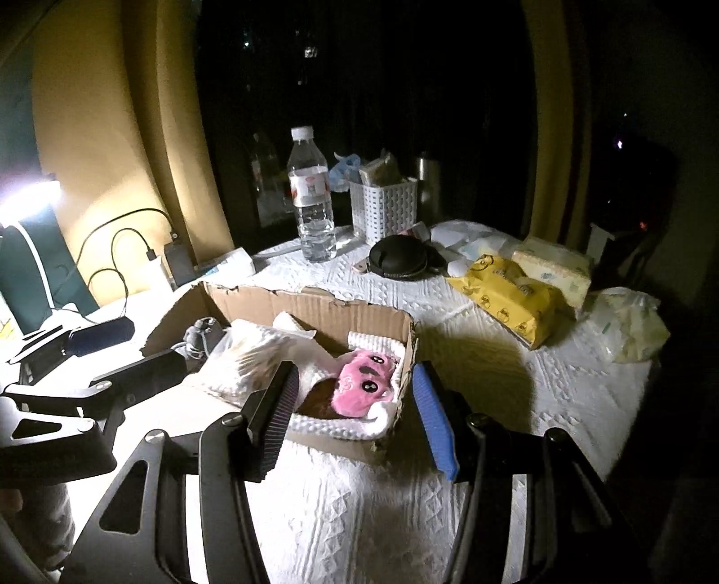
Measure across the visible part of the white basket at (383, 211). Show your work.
Physical size: about 11.8 cm
Edges: (352, 214), (416, 209)
Apparent size = sqrt((416 - 352)^2 + (214 - 209)^2) = 64 px
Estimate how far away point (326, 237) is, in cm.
44.0
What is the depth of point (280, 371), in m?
0.110
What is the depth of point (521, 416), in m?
0.212
